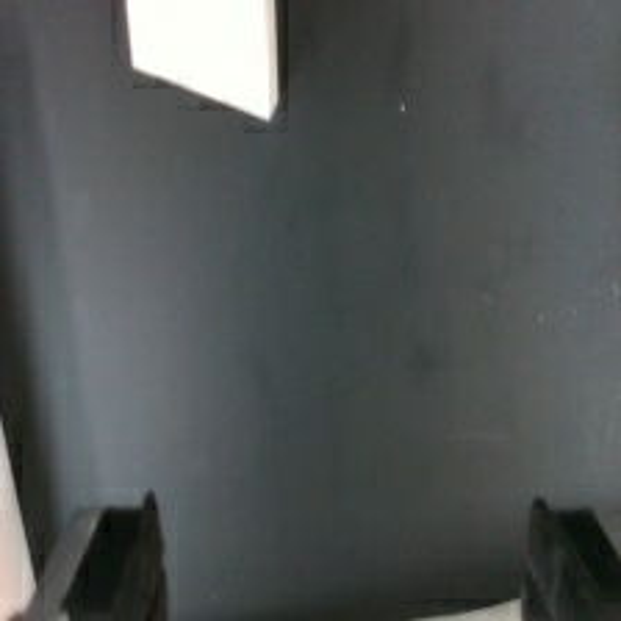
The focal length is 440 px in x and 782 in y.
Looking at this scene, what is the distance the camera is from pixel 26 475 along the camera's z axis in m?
0.172

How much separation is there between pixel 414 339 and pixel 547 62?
69 mm

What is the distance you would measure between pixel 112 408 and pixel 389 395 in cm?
10.6

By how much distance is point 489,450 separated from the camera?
17.3 centimetres

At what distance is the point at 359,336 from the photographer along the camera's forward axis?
0.164 metres

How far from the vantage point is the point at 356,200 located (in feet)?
0.508

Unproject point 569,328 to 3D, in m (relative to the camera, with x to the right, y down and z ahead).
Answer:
(0.095, 0.005, 0.165)

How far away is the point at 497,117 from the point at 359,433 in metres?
0.081

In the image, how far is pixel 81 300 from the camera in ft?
0.525

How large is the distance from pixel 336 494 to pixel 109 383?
0.298 feet

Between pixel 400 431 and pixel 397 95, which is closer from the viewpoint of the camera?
pixel 397 95

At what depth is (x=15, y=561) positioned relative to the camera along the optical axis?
177 mm

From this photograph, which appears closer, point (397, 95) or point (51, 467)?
point (397, 95)

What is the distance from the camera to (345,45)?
5.72 inches

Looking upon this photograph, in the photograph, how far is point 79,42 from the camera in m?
0.144

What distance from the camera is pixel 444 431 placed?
0.563 feet

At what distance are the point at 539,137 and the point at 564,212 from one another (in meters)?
0.019

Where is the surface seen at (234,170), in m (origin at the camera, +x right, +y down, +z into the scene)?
(-0.028, -0.026, 0.152)

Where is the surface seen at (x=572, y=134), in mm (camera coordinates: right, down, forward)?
(89, -33, 152)

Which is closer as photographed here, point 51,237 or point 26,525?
point 51,237

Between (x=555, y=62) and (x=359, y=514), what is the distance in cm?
11.7
